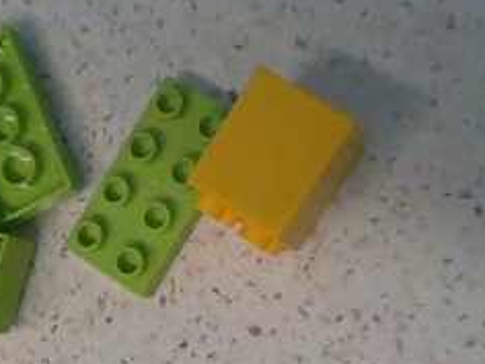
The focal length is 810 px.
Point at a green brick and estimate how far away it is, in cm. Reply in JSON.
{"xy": [23, 169], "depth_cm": 26.8}
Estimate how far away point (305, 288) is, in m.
0.241
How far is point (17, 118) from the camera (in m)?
0.267
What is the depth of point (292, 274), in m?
0.243
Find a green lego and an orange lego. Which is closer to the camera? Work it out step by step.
Green lego: at (140, 214), depth ~ 24.9 cm
Orange lego: at (278, 159), depth ~ 21.8 cm
Depths: 21.8 < 24.9
Closer to the camera: orange lego
